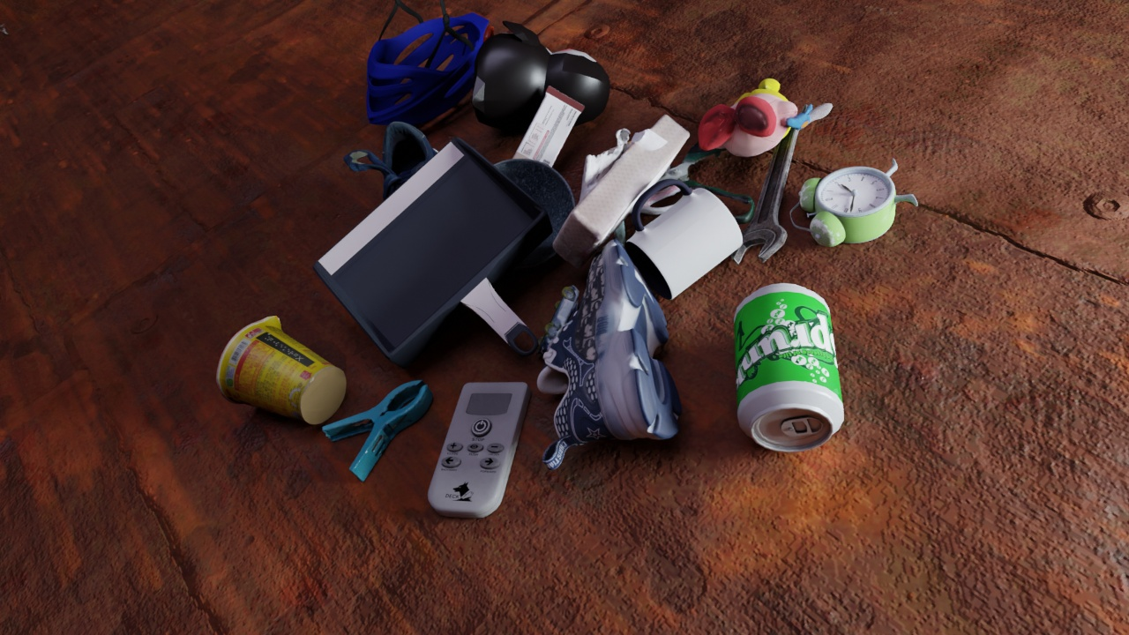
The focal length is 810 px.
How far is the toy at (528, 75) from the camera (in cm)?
111.5
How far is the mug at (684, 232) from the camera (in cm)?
85.9
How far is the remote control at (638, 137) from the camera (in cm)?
104.1
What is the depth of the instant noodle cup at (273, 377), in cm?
90.2
